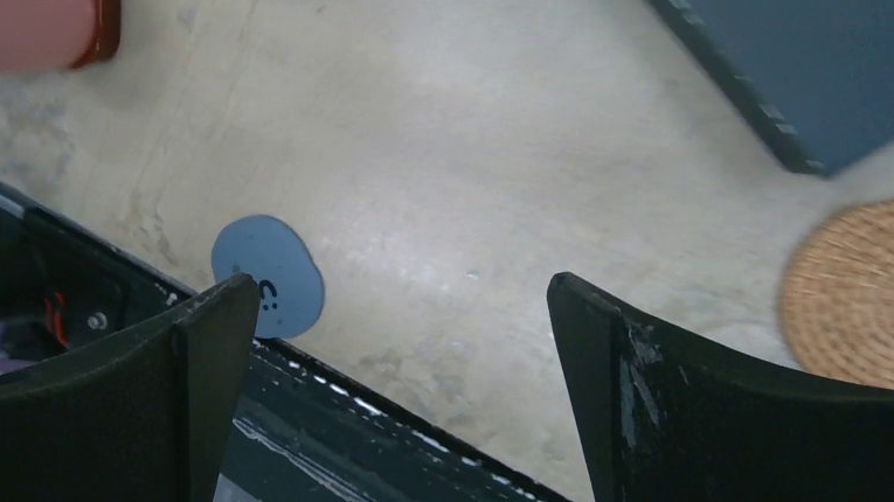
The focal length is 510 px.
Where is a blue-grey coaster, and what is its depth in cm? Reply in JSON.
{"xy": [258, 250], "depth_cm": 33.7}
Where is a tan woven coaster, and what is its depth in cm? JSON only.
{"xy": [837, 286], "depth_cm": 22.0}
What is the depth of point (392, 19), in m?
0.284
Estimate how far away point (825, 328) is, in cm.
22.3
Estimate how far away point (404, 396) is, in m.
0.313
